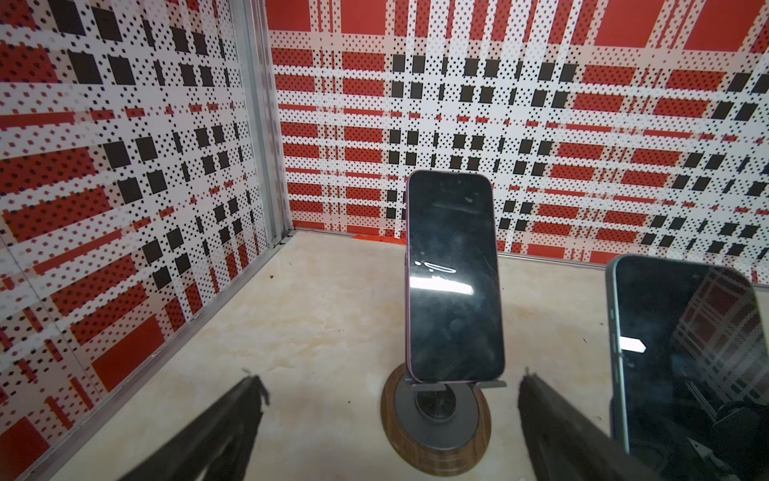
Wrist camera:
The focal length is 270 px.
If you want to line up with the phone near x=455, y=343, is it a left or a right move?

right

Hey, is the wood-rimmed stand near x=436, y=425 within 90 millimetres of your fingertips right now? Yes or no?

No

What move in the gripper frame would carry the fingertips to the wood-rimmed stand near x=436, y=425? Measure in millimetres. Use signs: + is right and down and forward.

40, 136, 70

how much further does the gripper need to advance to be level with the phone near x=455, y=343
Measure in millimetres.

79

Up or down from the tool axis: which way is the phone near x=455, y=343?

down

